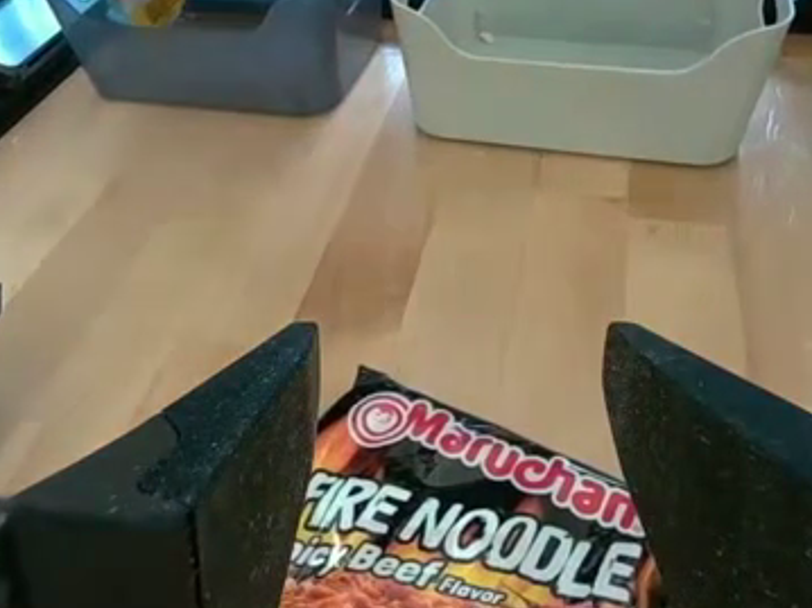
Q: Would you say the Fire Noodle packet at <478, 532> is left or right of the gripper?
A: right
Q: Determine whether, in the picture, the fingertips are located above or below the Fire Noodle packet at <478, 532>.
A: above
